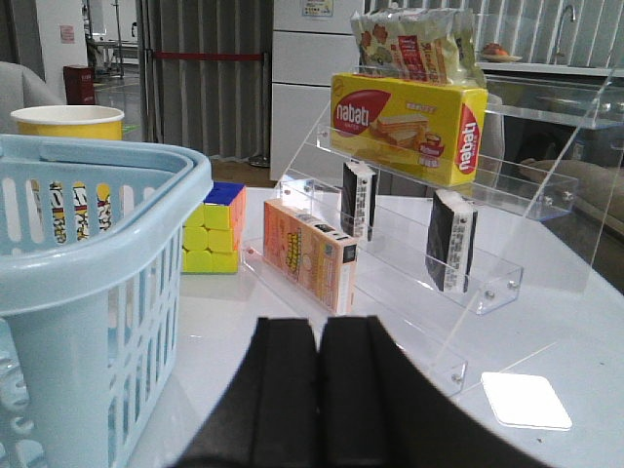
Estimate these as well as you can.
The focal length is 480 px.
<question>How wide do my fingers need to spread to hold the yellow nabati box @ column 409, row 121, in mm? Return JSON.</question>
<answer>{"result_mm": 90}</answer>
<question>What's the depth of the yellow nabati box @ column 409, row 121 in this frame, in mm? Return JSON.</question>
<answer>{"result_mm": 487}</answer>
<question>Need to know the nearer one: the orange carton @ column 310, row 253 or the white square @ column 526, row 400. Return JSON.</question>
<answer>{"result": "white square"}</answer>
